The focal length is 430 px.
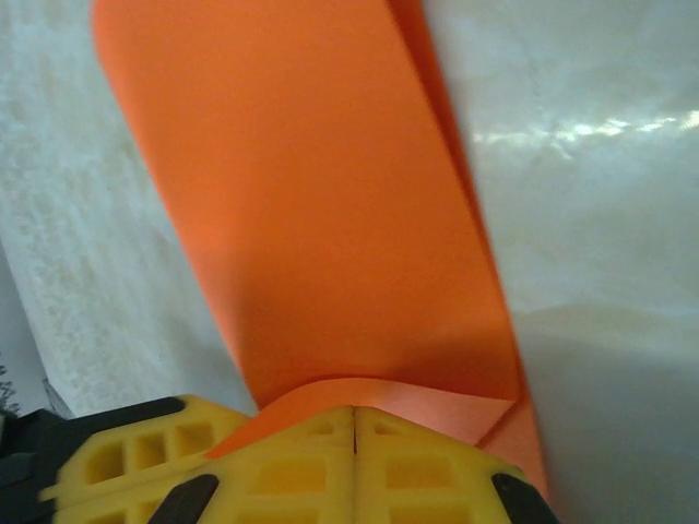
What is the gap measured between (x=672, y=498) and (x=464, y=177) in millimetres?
58

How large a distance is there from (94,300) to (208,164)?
0.209 m

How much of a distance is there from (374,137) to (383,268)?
26 millimetres

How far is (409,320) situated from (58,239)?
302mm

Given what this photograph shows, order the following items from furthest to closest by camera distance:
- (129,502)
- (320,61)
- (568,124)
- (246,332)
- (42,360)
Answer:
(42,360) → (246,332) → (129,502) → (320,61) → (568,124)

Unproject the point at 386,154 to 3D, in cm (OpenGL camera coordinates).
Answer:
(0.7, 2.0, -7.8)

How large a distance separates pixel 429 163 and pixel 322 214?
0.029m

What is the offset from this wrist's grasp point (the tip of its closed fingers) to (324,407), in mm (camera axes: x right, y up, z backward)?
(-7, 0, -15)

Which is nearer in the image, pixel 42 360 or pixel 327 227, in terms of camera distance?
pixel 327 227

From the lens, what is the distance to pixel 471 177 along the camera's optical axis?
0.071 meters

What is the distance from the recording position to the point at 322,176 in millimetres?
90

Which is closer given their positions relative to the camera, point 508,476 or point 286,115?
point 508,476

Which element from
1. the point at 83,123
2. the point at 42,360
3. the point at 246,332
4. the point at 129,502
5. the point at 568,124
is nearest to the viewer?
the point at 568,124

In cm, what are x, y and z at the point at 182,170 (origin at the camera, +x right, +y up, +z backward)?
(-4.9, 2.8, -12.5)

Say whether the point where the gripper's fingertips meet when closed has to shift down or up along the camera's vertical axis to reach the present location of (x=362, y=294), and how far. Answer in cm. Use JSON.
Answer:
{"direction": "up", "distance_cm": 2.9}

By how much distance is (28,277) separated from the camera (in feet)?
1.430

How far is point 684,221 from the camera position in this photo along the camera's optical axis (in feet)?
0.175

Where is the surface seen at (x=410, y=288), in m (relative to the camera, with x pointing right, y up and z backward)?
(0.012, -0.004, -0.085)

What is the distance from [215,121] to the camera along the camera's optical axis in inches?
4.19

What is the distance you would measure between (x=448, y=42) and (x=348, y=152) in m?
0.026

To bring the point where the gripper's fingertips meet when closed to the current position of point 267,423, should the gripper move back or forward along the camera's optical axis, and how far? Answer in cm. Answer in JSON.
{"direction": "forward", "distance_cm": 2.2}

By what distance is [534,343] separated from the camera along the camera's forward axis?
72mm

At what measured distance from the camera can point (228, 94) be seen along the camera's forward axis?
0.326ft

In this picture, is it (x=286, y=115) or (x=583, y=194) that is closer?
(x=583, y=194)

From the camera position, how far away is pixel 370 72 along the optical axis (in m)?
0.075

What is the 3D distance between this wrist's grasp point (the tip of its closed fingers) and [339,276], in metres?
0.033

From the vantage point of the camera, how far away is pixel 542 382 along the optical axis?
7.3 cm
